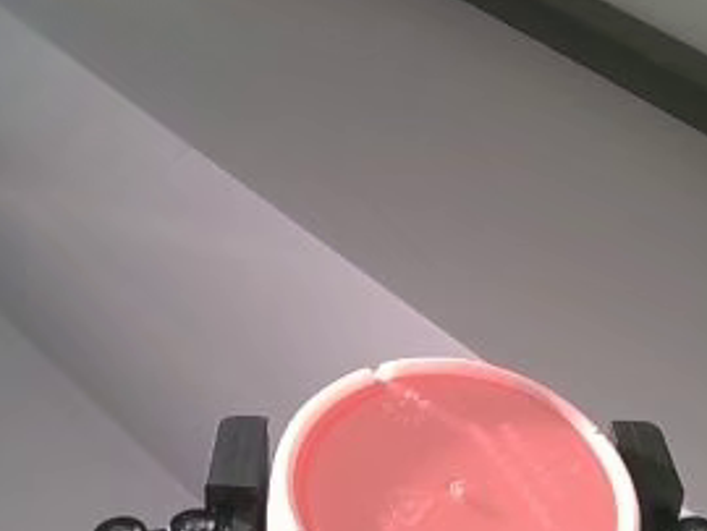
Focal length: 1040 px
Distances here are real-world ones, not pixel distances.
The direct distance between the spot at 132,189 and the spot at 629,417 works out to 50 cm.
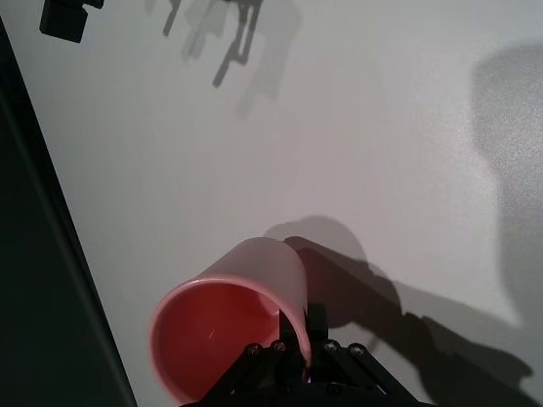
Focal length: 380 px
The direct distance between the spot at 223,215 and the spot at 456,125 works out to 18 cm.
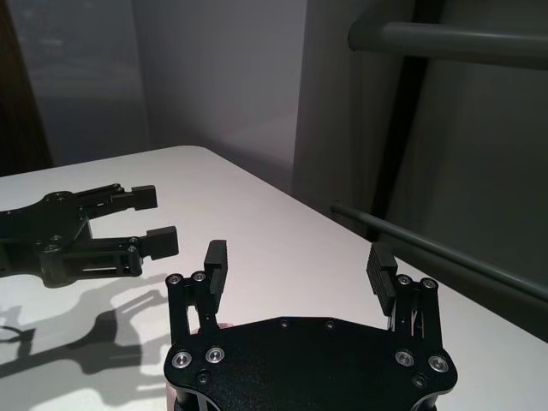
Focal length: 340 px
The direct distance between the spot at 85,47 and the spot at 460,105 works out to 81 cm.
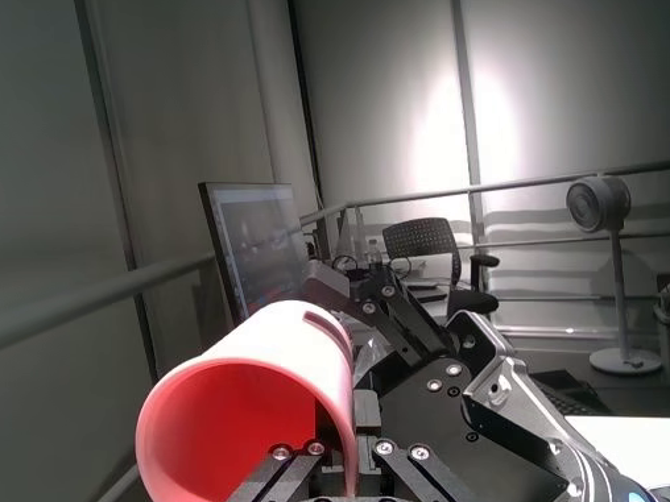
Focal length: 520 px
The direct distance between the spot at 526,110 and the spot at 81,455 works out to 276 cm.
